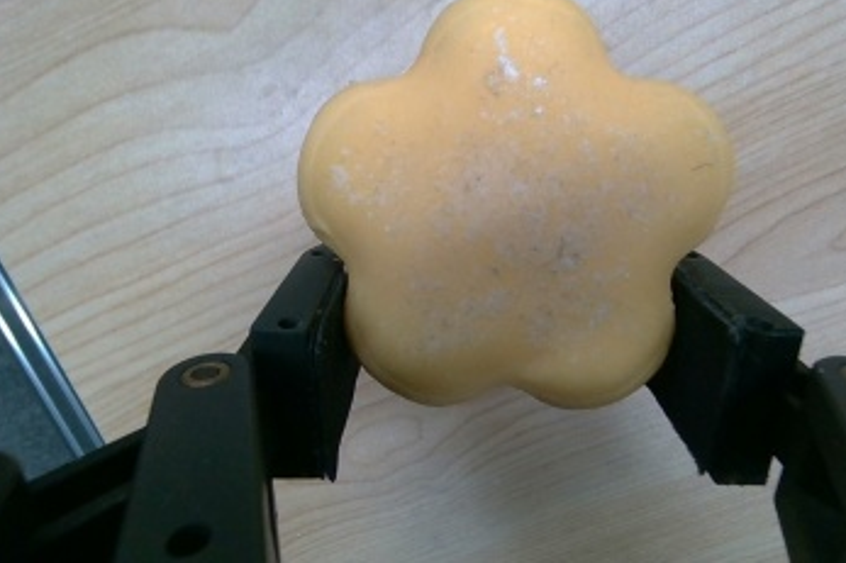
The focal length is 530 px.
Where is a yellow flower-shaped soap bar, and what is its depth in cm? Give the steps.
Pixel: (518, 174)
Edges: (380, 378), (618, 72)
Size in pixels = sqrt((618 - 380)**2 + (378 - 72)**2) = 388 px
Actual size ~ 5.8 cm
Depth = focal length * actual size / size in pixels = 530 * 5.8 / 388 = 7.9 cm
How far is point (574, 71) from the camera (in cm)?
7.5
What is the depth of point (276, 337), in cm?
7.2
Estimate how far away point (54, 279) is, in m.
0.15
